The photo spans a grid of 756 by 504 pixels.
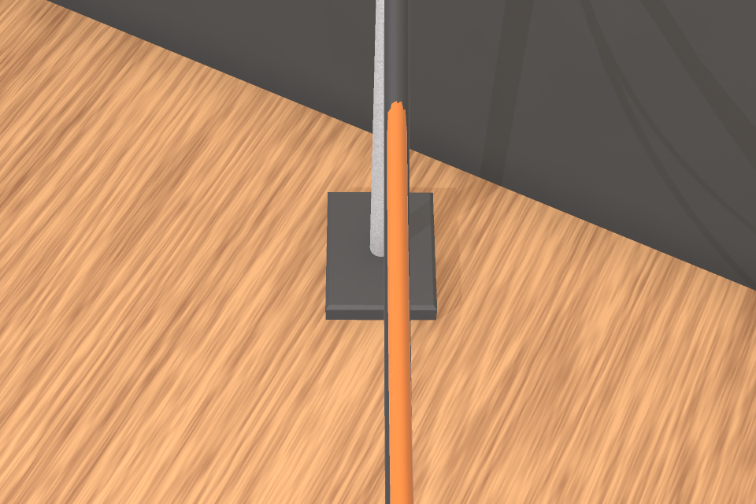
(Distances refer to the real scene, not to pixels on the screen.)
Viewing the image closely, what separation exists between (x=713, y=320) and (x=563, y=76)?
6.55 inches

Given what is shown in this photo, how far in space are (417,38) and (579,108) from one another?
3.74 inches

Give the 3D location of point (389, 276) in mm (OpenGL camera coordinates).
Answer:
(4, -8, -418)

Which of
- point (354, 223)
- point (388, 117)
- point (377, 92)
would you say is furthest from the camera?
point (354, 223)

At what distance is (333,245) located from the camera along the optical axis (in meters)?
0.70

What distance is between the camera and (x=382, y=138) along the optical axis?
603 millimetres

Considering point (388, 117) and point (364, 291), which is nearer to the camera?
point (388, 117)

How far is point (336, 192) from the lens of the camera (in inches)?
28.21

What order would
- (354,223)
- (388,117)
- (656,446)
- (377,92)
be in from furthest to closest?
(354,223)
(656,446)
(377,92)
(388,117)

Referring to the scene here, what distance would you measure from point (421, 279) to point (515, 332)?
60 mm

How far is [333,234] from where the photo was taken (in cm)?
70.0

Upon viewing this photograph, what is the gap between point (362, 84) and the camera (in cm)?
72.5

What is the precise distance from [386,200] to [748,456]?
31.1cm

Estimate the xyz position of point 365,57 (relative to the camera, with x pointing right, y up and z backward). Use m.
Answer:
(-0.007, 0.111, -0.704)

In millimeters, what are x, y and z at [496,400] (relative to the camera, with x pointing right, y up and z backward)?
(63, -79, -662)

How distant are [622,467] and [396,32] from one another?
300 millimetres

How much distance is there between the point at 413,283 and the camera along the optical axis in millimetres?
683

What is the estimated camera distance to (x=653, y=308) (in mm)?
695

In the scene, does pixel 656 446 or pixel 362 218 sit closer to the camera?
pixel 656 446

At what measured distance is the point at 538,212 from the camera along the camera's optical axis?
0.73 meters

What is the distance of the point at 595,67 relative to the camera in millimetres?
624

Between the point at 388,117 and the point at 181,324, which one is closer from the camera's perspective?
the point at 388,117

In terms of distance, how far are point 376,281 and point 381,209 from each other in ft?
0.16
